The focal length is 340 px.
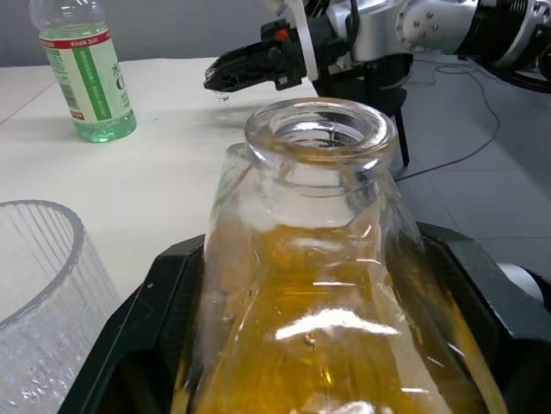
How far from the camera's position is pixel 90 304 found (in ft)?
0.362

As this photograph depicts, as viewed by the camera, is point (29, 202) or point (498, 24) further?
point (498, 24)

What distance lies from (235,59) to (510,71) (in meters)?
0.274

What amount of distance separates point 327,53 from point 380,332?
0.326 m

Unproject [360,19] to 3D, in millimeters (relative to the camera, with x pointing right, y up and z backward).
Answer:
(81, 180, -324)

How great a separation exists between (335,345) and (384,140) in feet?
0.156

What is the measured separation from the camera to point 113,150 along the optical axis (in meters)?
0.344

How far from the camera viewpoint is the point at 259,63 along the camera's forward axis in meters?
0.345

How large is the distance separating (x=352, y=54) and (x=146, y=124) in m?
0.237

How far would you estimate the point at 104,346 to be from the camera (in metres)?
0.062

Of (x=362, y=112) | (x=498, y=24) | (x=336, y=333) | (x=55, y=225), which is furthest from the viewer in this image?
(x=498, y=24)

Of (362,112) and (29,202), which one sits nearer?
(362,112)

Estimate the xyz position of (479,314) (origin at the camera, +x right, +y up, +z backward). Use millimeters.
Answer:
(38, -20, -62)

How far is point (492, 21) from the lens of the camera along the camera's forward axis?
0.298 meters

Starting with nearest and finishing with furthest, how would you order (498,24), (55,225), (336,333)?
(336,333), (55,225), (498,24)

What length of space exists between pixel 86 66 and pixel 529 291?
0.482m

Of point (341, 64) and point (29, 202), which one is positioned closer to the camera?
point (29, 202)

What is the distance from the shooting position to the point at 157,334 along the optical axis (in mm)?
61

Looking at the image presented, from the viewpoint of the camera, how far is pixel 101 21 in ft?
1.042

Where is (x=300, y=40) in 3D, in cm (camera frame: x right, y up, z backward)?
(2.4, 16.2, -33.0)

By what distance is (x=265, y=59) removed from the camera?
1.121 feet

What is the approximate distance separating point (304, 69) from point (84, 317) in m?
0.307

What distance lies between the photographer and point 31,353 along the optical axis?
9.7 cm
